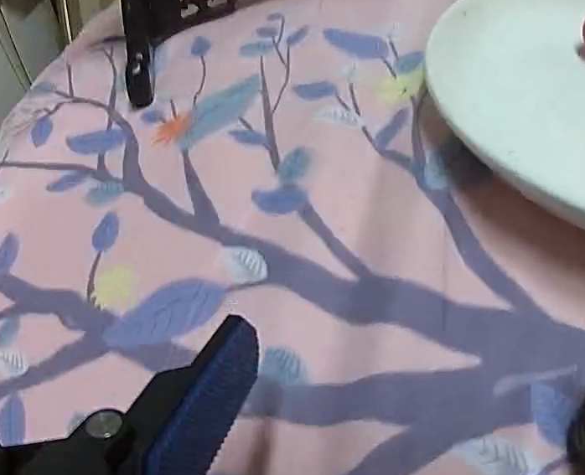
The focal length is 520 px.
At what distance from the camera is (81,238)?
249 millimetres

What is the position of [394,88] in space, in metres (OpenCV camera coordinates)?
(0.053, -0.080, 0.265)

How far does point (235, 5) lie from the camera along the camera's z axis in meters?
0.379

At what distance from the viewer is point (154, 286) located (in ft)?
0.710

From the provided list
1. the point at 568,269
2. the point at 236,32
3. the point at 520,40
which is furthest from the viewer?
the point at 236,32

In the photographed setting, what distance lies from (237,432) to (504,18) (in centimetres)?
25.5

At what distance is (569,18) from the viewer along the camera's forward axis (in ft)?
0.858

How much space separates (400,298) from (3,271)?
0.210m

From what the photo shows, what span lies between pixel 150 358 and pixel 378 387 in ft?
0.294

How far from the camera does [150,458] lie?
3.11 inches

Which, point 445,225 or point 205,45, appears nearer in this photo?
point 445,225

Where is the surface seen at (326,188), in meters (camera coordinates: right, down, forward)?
(0.015, -0.021, 0.226)

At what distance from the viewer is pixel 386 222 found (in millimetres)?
202

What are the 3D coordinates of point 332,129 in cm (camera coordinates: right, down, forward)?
(1.9, -5.3, 25.1)

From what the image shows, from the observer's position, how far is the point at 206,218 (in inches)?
9.23

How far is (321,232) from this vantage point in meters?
0.211

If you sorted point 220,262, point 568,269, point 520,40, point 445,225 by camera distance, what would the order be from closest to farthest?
point 568,269 → point 445,225 → point 220,262 → point 520,40

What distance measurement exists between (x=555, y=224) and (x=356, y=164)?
0.092m

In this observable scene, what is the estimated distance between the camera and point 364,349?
16.9 centimetres

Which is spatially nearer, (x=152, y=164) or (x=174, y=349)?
(x=174, y=349)

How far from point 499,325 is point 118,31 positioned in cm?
39.3

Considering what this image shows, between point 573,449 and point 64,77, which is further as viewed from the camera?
point 64,77

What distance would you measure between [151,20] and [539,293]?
325 mm
